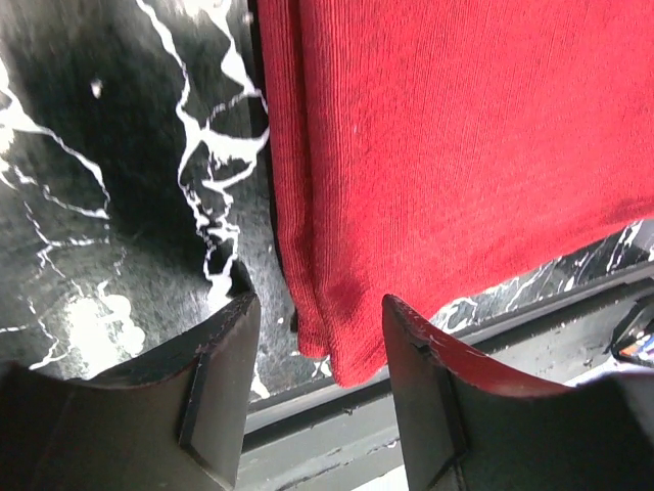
Prompt: How far does pixel x=532, y=369 lie from the point of view of this shot (centimetres)? Roughly is fine. Digits only.
Response: 34

Prompt: Distance of pixel x=285, y=381 from the lens (centimetres)? Roughly is fine. Digits only.
Response: 19

Prompt: Okay, pixel x=634, y=278 versus pixel x=538, y=155: which one's closer to the camera?
Response: pixel x=538, y=155

Prompt: how far away is pixel x=60, y=149 from the camera in this shot
(Unit: centimetres) Roughly is fine. Digits only.
Response: 10

